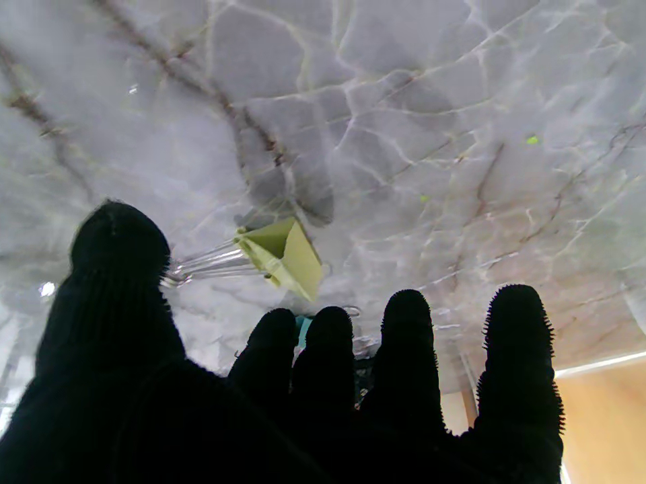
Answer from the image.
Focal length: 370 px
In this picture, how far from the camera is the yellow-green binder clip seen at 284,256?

16.7 cm

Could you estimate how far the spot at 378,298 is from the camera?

24.4 cm

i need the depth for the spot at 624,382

47.1 cm

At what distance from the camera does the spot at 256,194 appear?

14.8 cm

